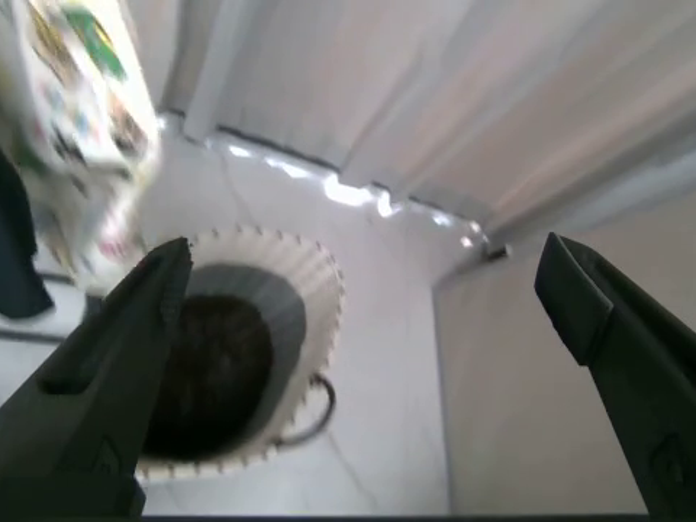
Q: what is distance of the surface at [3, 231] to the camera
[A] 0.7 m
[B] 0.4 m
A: B
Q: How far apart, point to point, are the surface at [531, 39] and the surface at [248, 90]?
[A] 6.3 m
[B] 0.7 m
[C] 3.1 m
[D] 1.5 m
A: B
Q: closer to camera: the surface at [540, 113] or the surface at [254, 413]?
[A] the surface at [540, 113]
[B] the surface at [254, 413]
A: B
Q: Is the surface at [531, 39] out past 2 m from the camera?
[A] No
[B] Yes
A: A
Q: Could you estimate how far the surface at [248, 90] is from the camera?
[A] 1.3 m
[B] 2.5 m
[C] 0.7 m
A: A
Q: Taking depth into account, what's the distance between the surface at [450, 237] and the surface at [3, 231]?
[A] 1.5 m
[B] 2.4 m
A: A
